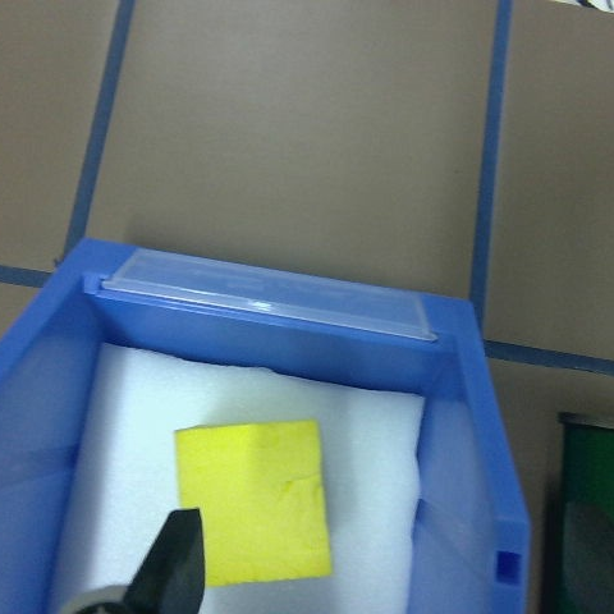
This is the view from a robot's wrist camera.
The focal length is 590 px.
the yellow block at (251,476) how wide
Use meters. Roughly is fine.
about 0.05 m

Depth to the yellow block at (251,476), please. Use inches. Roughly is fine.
about 10 in

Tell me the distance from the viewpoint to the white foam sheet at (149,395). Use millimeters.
about 304 mm

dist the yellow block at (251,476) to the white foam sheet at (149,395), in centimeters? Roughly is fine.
about 9 cm

